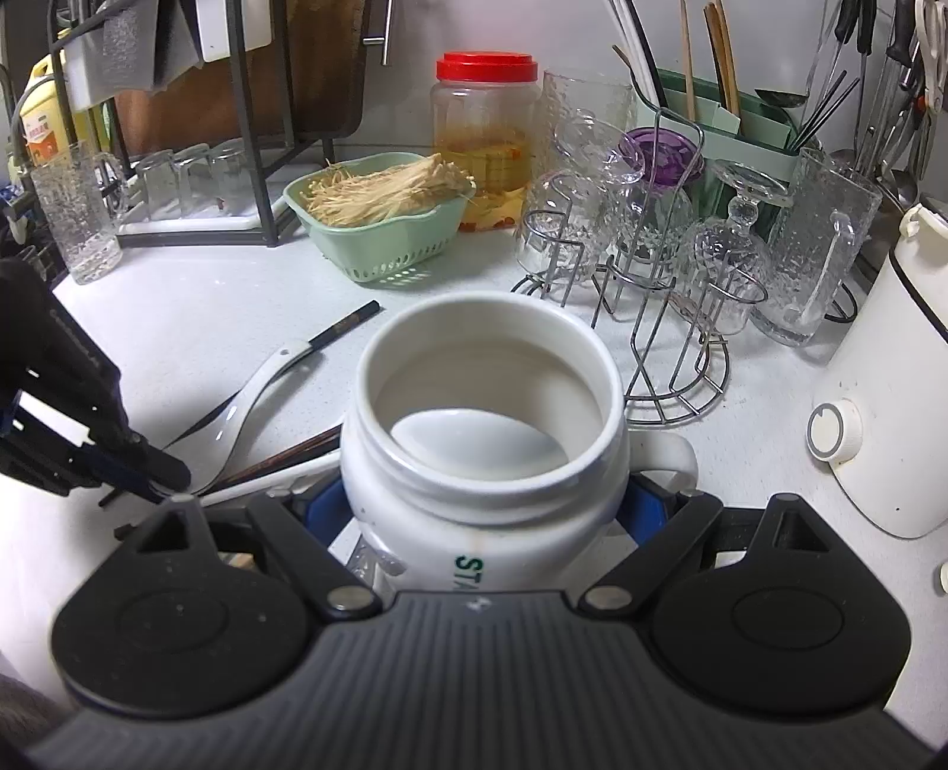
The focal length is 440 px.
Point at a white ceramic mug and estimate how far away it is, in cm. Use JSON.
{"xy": [515, 356], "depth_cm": 12.3}
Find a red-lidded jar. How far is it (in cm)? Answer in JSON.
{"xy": [485, 95], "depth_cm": 32.0}
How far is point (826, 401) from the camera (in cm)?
23.0
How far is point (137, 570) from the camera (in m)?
0.05
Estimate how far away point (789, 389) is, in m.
0.28
